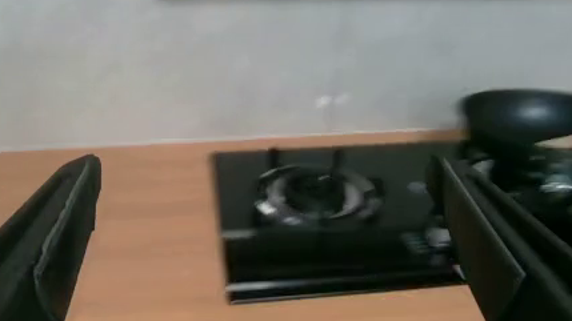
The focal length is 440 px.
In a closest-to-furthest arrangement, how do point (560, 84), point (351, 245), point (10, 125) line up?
point (351, 245) → point (10, 125) → point (560, 84)

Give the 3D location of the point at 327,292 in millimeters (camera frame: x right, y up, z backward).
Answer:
(51, -168, -556)

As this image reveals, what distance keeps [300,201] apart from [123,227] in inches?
11.63

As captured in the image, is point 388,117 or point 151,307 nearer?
point 151,307

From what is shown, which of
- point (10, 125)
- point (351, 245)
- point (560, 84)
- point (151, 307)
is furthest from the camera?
point (560, 84)

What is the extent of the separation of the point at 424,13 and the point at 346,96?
0.740ft

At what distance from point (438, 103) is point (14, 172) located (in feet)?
3.058

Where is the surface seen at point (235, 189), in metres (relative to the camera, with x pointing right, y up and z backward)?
(-0.093, -0.053, -0.775)

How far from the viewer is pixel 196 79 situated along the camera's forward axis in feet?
2.947

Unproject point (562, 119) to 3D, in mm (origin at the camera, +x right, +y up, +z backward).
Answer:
(515, 77, -884)

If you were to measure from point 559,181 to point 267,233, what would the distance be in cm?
43.9

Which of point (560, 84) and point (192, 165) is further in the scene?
point (560, 84)

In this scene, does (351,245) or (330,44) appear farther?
(330,44)

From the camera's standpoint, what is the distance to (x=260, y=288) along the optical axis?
1.814 feet

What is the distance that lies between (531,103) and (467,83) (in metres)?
0.168

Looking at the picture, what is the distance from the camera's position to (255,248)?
0.628 meters

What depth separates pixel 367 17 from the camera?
915 millimetres

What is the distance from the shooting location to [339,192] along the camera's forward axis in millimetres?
771

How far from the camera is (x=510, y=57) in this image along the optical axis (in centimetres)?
104.2

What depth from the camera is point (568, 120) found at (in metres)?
0.878

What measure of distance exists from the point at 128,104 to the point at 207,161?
0.210 m

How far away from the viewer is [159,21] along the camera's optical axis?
0.826 m

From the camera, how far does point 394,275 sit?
601 millimetres
